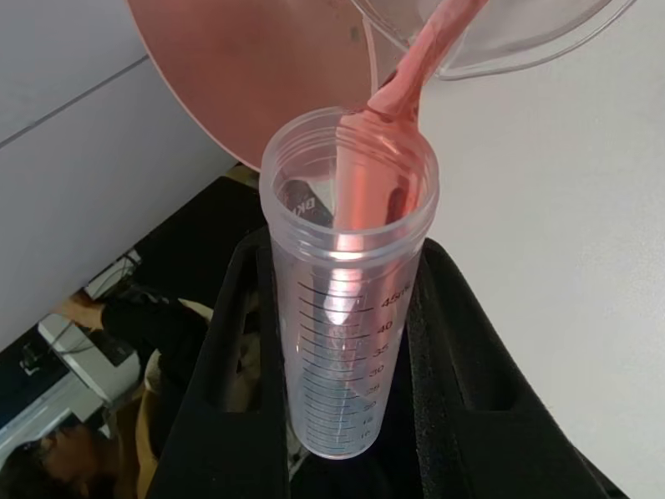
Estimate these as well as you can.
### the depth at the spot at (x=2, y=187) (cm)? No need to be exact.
approx. 40 cm

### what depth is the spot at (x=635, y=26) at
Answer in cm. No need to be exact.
approx. 20 cm

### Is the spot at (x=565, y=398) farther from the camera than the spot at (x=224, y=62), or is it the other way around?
the spot at (x=565, y=398)

